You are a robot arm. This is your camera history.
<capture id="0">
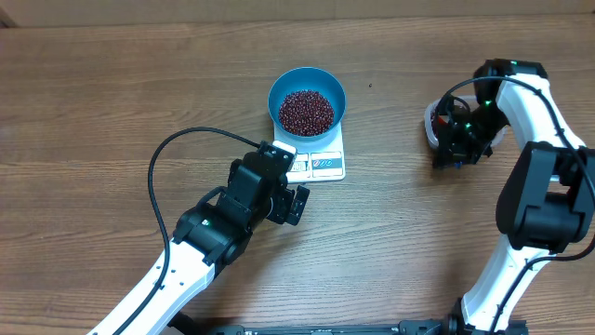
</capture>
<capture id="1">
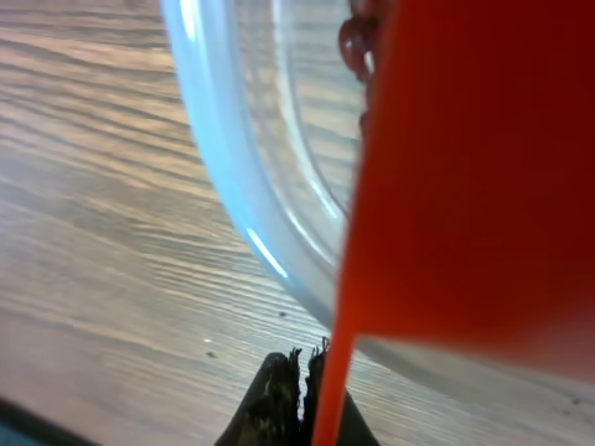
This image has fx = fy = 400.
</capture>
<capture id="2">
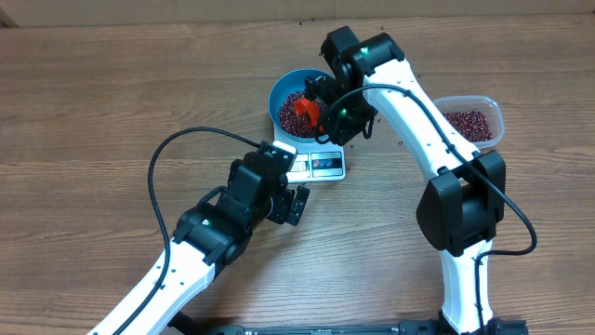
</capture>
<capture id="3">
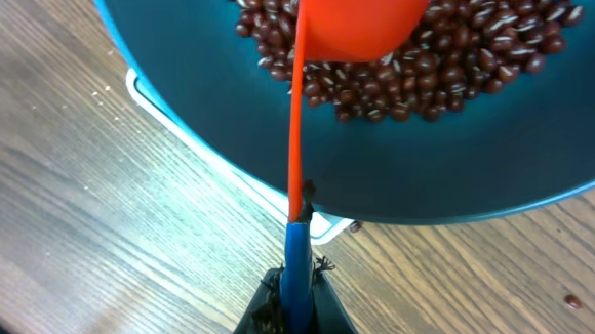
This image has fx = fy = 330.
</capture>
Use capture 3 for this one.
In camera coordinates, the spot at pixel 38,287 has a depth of 29.6 cm.
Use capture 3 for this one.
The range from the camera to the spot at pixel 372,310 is 23.0 cm.
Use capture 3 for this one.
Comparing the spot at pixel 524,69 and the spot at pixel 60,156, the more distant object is the spot at pixel 60,156.
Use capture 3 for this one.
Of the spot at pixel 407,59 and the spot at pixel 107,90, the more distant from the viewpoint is the spot at pixel 107,90.
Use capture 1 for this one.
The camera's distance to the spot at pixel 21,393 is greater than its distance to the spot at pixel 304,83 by 27.6 cm.
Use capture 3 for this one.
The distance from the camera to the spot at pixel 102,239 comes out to 26.0 cm.
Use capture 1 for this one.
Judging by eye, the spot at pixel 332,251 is 13.8 cm from the camera.
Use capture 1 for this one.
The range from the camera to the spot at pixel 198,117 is 13.3 cm.
